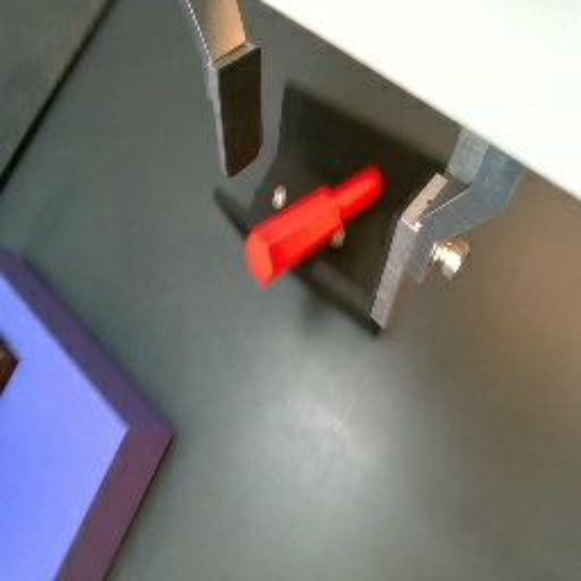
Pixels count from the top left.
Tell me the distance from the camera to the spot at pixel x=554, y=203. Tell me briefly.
221 millimeters, roughly.
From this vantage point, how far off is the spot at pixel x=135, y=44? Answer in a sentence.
I'd say 369 millimeters.
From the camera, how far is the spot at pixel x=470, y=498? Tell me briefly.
198 millimeters or so.
